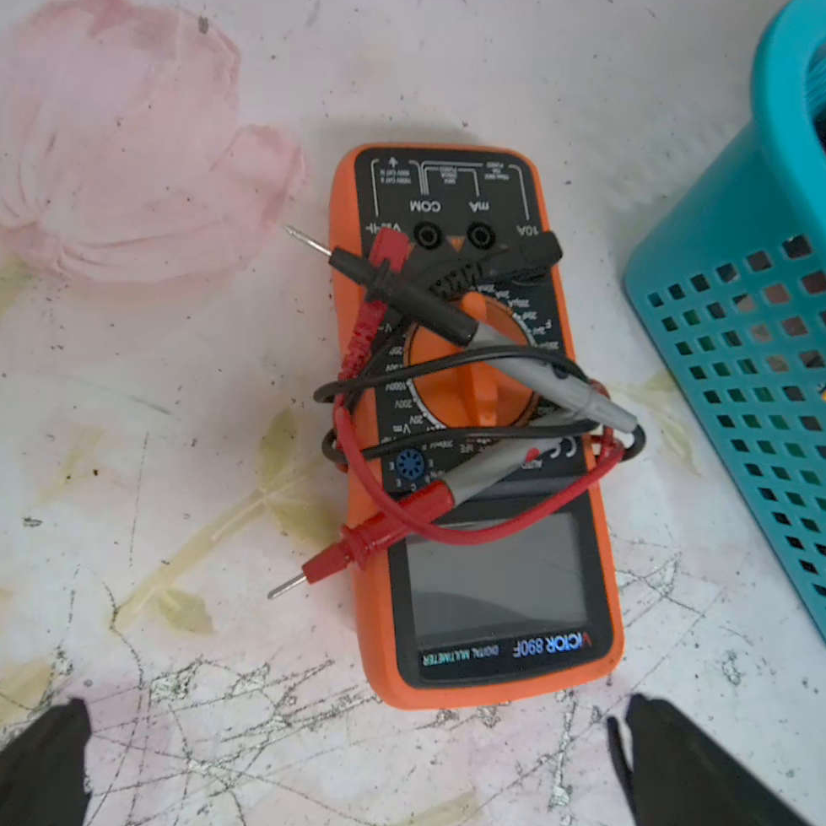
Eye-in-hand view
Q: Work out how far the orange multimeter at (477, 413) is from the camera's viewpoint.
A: approx. 17.3cm
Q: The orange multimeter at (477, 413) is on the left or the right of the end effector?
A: right
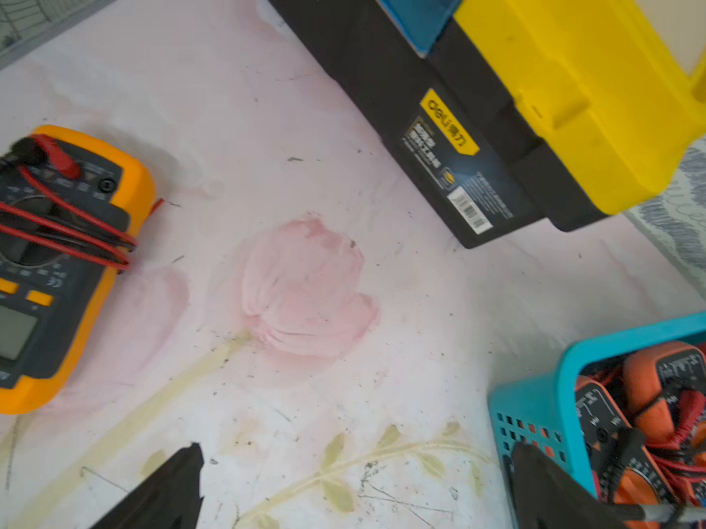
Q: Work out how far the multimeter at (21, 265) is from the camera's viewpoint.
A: approx. 16.6cm
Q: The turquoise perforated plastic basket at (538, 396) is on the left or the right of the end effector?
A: right
